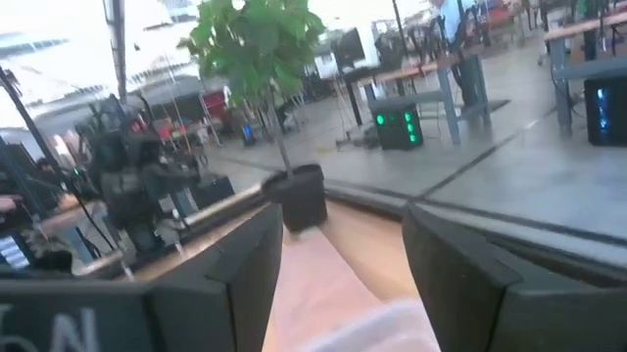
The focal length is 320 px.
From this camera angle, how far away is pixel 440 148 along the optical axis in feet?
10.524

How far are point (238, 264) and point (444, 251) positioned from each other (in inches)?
1.98

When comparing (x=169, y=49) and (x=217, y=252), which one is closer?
(x=217, y=252)

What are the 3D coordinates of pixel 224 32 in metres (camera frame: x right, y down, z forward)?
(-0.122, -0.196, 0.430)

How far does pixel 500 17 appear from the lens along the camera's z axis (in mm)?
3449

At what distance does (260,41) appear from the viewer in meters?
0.439

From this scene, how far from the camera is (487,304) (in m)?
0.065

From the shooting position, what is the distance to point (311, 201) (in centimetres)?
55.5

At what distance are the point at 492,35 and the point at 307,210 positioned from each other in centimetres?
397.8

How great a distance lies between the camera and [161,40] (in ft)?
12.081

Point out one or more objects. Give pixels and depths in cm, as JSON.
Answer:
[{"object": "potted plant", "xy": [262, 59], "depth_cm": 44.8}]

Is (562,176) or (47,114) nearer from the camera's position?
(562,176)

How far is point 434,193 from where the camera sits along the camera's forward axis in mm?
2442

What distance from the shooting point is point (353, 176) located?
327.5 cm

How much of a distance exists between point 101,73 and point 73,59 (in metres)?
0.265

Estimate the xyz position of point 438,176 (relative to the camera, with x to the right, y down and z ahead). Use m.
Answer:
(1.017, -0.005, 2.608)

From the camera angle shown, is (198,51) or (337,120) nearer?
(198,51)

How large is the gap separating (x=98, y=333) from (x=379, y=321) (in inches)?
8.44
